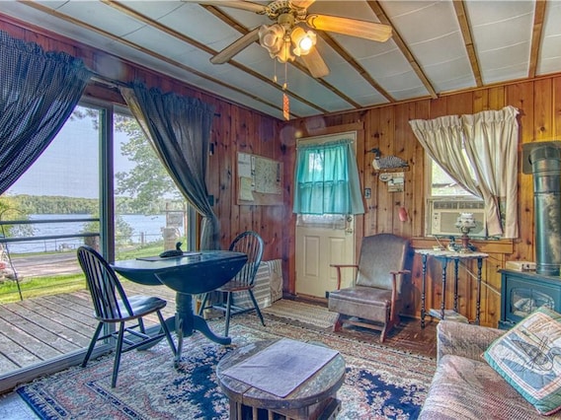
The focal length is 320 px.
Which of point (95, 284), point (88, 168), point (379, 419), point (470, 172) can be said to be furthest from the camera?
point (470, 172)

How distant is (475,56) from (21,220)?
3.50 m

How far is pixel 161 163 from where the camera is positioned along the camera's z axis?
2.97 meters

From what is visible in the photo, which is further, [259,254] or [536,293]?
[259,254]

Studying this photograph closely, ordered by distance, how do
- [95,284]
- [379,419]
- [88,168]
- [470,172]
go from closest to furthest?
[379,419], [95,284], [88,168], [470,172]

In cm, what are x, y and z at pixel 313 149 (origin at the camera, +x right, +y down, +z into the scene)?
(44, -80, 423)

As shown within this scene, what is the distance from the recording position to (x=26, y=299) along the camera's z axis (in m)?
2.42

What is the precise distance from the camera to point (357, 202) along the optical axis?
3880 millimetres

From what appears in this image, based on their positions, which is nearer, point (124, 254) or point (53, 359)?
point (53, 359)

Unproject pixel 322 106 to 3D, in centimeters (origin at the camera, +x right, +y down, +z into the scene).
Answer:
(50, -123, 384)

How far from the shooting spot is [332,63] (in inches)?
104

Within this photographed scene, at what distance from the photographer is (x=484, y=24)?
2.02 metres

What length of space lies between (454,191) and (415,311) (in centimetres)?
135

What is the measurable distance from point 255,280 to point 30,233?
6.94 feet

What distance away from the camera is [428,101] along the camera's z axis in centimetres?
341

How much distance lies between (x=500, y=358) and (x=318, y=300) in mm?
2818

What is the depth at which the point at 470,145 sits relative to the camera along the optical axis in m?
3.13

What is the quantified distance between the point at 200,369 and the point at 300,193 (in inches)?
101

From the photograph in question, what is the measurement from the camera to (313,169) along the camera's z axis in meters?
4.24

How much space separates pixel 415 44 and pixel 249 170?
2.23 m

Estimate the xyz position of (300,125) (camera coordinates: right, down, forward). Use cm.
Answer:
(28, -115, 439)

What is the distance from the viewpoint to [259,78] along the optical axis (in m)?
2.98

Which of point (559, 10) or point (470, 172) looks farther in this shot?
point (470, 172)
